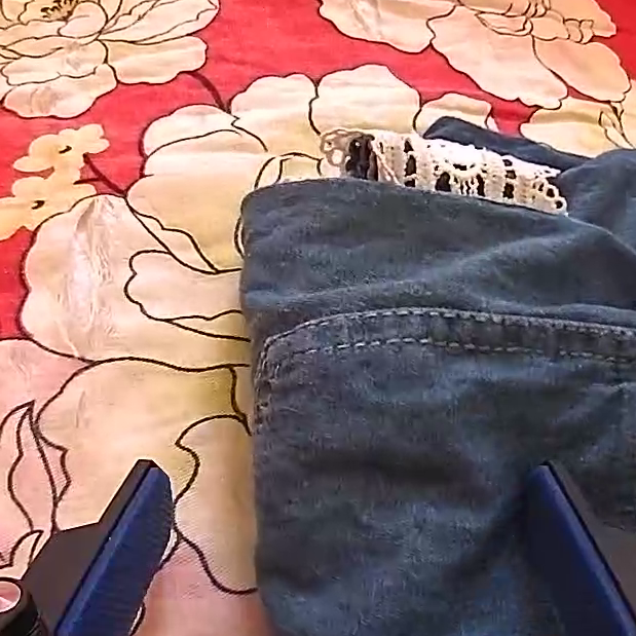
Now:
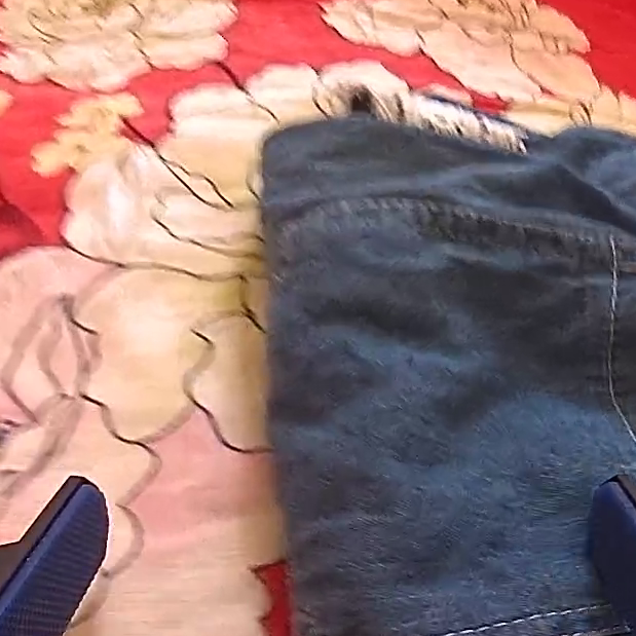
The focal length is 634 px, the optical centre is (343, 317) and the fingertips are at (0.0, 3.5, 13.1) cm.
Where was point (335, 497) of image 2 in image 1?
out of view
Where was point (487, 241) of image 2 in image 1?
[512, 349]
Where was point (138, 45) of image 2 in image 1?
[105, 57]
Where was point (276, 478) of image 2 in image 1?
out of view
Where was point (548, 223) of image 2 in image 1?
[581, 318]
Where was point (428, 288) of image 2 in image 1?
[443, 425]
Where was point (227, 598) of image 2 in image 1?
out of view
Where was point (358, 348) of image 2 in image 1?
[359, 509]
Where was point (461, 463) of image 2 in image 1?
[471, 626]
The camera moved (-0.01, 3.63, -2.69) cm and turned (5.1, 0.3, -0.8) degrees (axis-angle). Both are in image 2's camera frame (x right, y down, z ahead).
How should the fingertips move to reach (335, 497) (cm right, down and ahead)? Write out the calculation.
Same point in image 1: out of view, so can't triangulate
Depth by eye ≈ 11.5 cm
Right of the camera = (x − centre x) × depth / focal length = (335 − 343) × 11.5 / 634 = -0.1 cm
Down from the camera = (y − centre y) × depth / focal length = (497 − 317) × 11.5 / 634 = 3.3 cm
Offset = (right, down, depth) − fingertips = (-0.1, 3.3, 11.5) − (0.0, 3.5, 13.1) = (-0.1, -0.2, -1.6) cm
Would closing now pinch that exact spot? yes
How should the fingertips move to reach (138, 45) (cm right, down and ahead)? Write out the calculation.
Same point in image 1: (105, 57)
Lens distortion: noticeable, but triangulation still works here
Without the rotation = (105, 57) rotated by (-5.1, -0.3, 0.8) degrees = (112, 117)
Parallax in y = 117 − 45 = 72 px
Pixels from centre = 117 − 317 = -200 px
Depth = (focal length × move down − pixels from centre × move ahead) / parallax = (634 × 3.63 − (-200) × (-2.69)) / 72 = (2301.42 − 538) / 72 = 1763.42 / 72 = 24.5 cm
Right of the camera ≈ -8.8 cm
Down from the camera ≈ -11.7 cm
Offset = (right, down, depth) − fingertips = (-8.8, -11.7, 24.5) − (0.0, 3.5, 13.1) = (-8.8, -15.2, 11.4) cm
Would closing now pinch that exact spot? no
